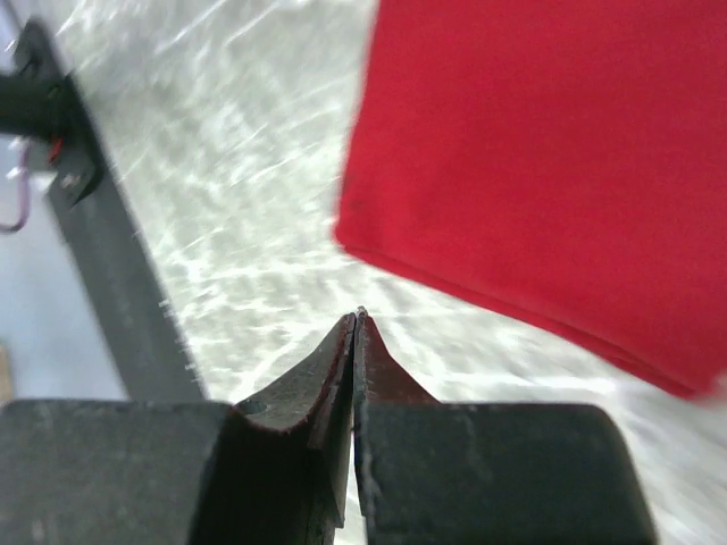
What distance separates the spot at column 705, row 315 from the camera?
172 mm
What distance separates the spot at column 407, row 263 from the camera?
253 mm
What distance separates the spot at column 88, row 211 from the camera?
460 mm
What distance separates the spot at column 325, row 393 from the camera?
84 mm
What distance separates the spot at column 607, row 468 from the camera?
31 mm
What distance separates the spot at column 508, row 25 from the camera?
196 mm
